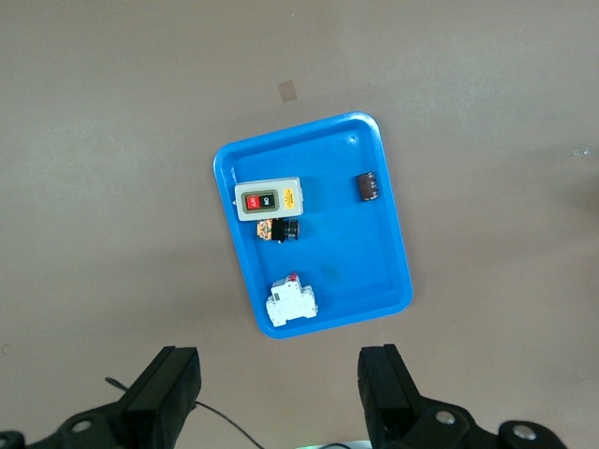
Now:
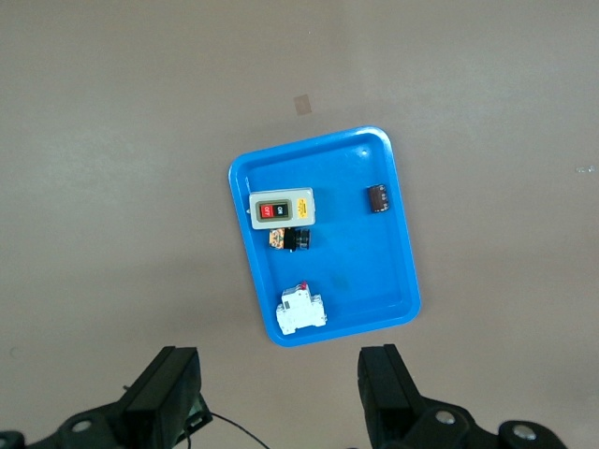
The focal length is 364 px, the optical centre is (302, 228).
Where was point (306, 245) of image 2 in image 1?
[295, 236]
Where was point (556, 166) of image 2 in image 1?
[550, 150]
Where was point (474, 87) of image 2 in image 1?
[466, 68]
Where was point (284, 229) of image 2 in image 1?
[272, 220]
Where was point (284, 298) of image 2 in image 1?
[274, 290]
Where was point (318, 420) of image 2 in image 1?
[312, 410]
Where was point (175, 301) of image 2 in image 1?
[165, 295]
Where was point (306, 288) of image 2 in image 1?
[296, 279]
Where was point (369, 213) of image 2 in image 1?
[358, 202]
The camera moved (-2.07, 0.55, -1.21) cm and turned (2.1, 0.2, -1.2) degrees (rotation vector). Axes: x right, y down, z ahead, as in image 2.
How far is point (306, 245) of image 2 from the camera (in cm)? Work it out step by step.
Same point in image 1: (295, 236)
Lens distortion: small
With the camera's turn undone = (295, 236) rotated by (-2.1, -0.2, 1.2) degrees = (293, 249)
Parallax in x = 293 − 306 = -13 px
Pixels from centre = 293 − 302 = -9 px
Depth = (focal length × move right − pixels from centre × move ahead) ÷ parallax = (364 × (-2.07) − (-9) × (-1.21)) ÷ (-13) = (-753.48 − 10.89) ÷ (-13) = -764.37 ÷ (-13) = 58.8 cm
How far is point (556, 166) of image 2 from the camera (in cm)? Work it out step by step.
Same point in image 1: (550, 150)
Lens distortion: small
With the camera's turn undone = (550, 150) rotated by (-2.1, -0.2, 1.2) degrees = (548, 169)
Parallax in x = 548 − 556 = -8 px, too small to triangulate
Estimated depth ≈ 59.0 cm
